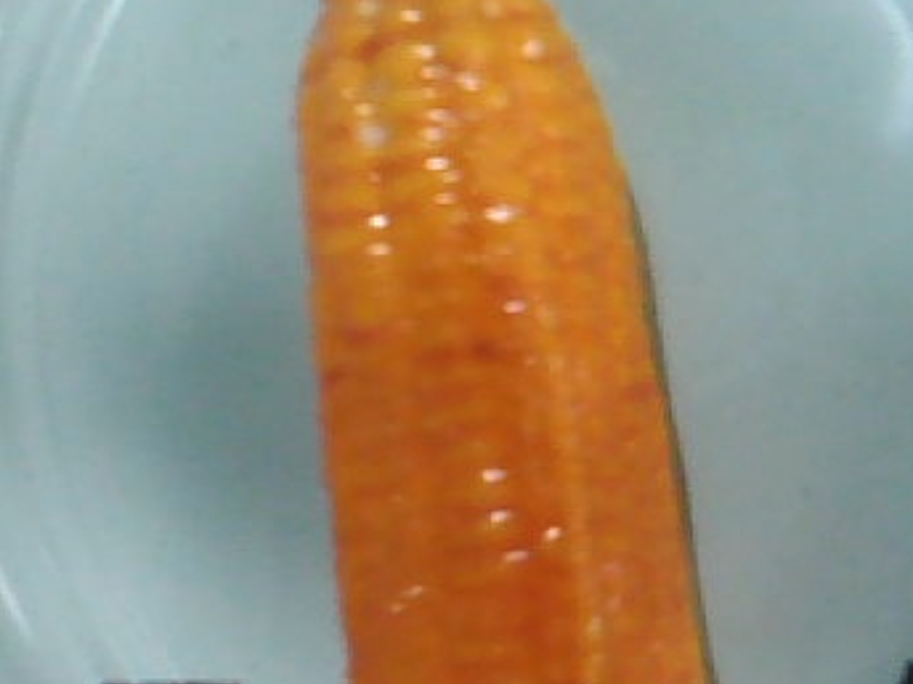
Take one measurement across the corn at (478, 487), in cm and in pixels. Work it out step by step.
True span ~ 3.8 cm
Opposite edges: (334, 511), (672, 455)
Span in the image = sqrt((672 - 334)**2 + (511 - 455)**2) = 343 px
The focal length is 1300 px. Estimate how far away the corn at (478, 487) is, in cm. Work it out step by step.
Distance = focal length * true span / span in the image = 1300 * 3.8 / 343 = 14.4 cm
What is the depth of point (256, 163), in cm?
18.6
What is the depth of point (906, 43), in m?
0.161
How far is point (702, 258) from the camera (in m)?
0.169
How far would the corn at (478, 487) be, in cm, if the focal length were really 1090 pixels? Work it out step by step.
Distance = focal length * true span / span in the image = 1090 * 3.8 / 343 = 12.1 cm
